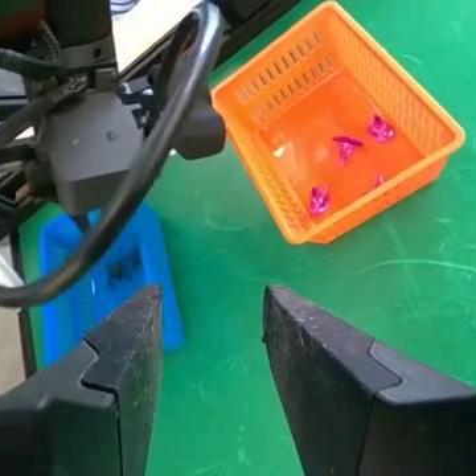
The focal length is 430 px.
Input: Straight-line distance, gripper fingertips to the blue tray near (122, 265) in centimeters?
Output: 30.7 centimetres
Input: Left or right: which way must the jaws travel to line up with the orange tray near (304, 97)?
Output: right
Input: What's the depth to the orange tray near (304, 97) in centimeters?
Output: 35.7 centimetres
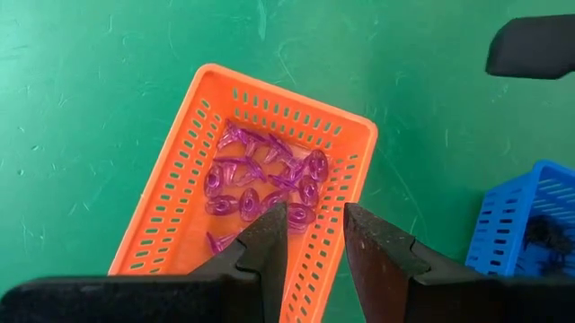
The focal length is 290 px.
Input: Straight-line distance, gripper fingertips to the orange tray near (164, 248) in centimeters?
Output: 13.1 centimetres
